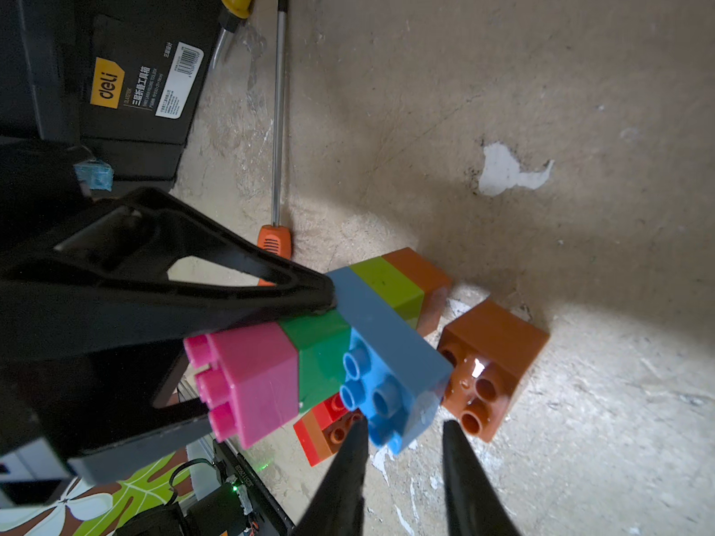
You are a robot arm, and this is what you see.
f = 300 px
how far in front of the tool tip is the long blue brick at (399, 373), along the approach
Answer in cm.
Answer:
Looks like 0.8 cm.
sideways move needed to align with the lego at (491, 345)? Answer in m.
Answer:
0.033 m right, more or less.
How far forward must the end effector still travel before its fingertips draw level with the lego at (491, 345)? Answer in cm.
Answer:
Around 2.6 cm forward.
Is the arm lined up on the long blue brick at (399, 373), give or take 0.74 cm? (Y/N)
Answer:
N
